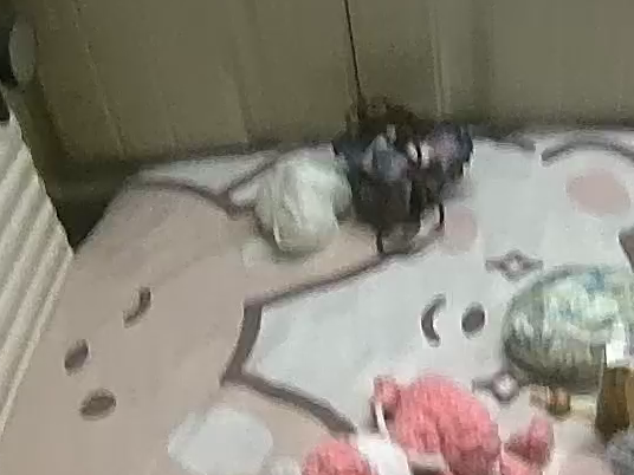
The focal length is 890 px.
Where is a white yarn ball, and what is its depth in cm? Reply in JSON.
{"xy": [301, 201], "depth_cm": 57.8}
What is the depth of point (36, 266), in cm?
58.4
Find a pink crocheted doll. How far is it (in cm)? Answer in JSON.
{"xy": [445, 430], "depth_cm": 43.3}
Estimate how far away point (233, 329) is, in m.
0.556
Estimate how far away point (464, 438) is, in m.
0.432
